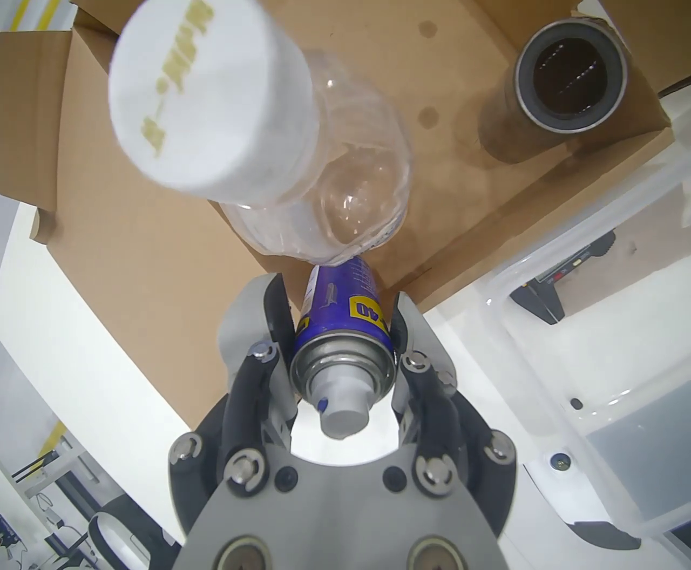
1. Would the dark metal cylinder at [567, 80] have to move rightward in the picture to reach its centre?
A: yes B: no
B
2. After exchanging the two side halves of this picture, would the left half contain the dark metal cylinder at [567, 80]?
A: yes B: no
A
